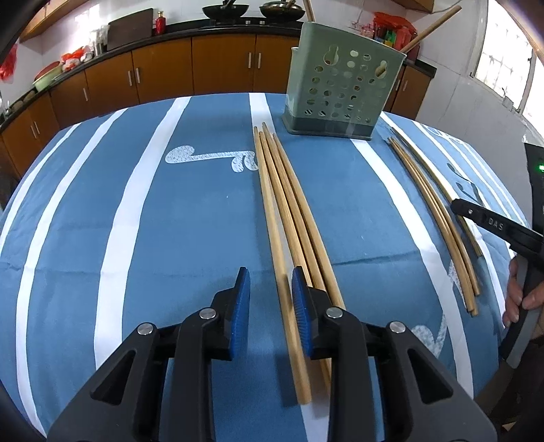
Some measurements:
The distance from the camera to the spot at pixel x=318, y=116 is 23.3 centimeters.
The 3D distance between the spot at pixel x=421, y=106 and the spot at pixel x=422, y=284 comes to 213.9 centimeters.
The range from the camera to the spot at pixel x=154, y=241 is 13.9 centimeters.
